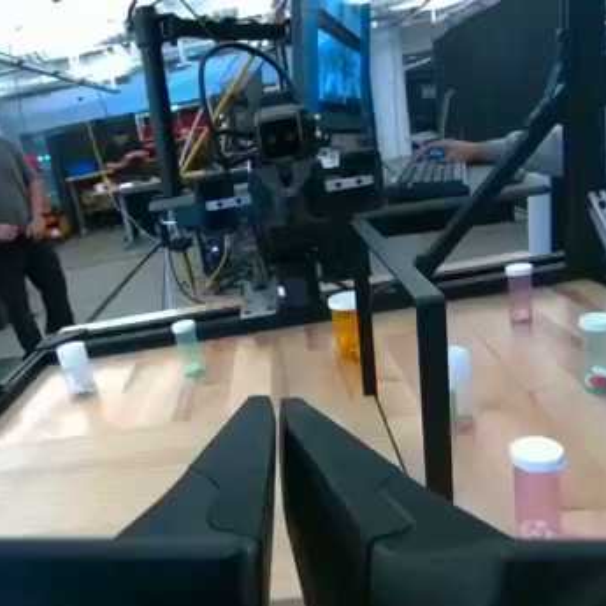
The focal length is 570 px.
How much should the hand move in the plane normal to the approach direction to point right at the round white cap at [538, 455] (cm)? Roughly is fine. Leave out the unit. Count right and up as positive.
[13, -9]

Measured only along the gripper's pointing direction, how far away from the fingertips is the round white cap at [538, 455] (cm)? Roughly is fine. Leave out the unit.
12

